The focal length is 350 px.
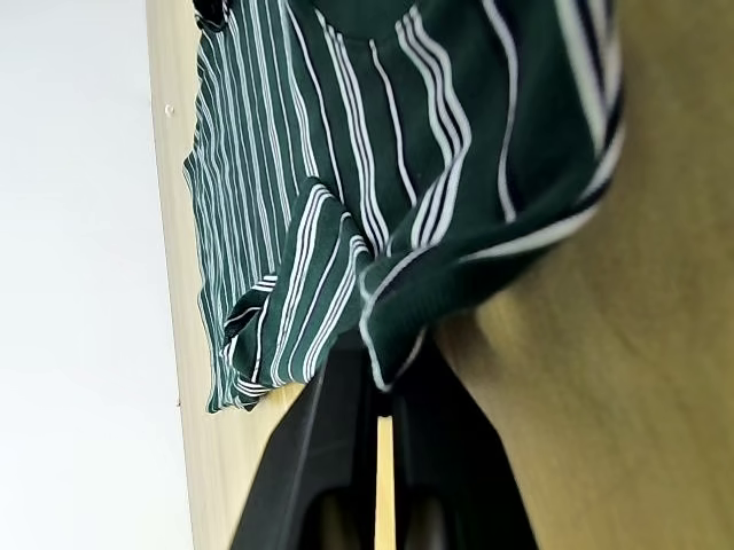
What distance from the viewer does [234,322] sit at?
0.225m

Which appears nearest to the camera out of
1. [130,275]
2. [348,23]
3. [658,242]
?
[658,242]

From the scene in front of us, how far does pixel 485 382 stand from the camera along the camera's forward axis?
83 mm

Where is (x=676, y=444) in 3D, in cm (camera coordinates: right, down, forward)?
(5.3, 2.5, 6.0)

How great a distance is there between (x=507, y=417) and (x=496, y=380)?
11 mm

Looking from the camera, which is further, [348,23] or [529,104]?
[348,23]

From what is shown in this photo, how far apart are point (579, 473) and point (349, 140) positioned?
113mm

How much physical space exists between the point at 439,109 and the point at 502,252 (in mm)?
41

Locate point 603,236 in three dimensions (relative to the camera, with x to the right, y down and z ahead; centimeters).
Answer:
(4.4, -1.2, 6.6)

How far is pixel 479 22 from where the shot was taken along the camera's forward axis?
0.238 ft

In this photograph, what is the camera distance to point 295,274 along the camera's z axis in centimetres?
15.7

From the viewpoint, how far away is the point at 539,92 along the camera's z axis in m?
0.065

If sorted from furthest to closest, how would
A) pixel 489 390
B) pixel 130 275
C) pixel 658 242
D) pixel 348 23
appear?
pixel 130 275
pixel 348 23
pixel 489 390
pixel 658 242

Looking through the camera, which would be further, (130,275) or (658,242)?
(130,275)

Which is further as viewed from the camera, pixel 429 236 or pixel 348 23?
pixel 348 23

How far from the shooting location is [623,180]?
64 millimetres

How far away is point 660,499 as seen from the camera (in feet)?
0.204

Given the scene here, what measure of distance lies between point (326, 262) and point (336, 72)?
0.213 feet

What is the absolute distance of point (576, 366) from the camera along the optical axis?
73mm

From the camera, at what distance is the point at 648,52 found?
0.197 ft

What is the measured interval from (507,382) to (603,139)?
0.176 feet

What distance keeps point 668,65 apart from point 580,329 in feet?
0.160

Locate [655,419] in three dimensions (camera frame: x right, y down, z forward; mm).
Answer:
(51, 22, 63)
